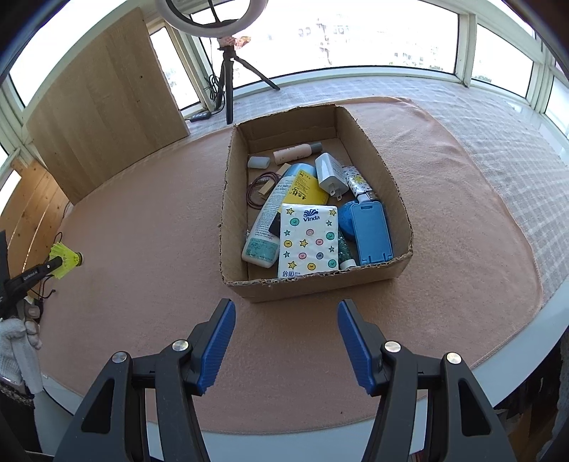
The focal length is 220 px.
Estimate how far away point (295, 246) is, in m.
0.194
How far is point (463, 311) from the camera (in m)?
0.171
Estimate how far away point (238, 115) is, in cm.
44.7
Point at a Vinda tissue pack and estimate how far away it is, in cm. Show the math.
Location: (308, 240)
Opposite edges: (279, 240), (338, 244)
Apparent size = √((338 − 279)² + (244 − 240)²) = 59 px
Physical size ≈ 5.3 cm
Distance from the camera = focal length × physical size / apparent size = 220 × 5.3 / 59 = 19.8 cm
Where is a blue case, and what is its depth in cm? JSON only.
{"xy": [372, 233], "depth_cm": 20.8}
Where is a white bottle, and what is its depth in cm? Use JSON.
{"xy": [270, 220], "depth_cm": 22.8}
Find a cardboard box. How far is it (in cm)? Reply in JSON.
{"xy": [320, 281], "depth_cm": 17.0}
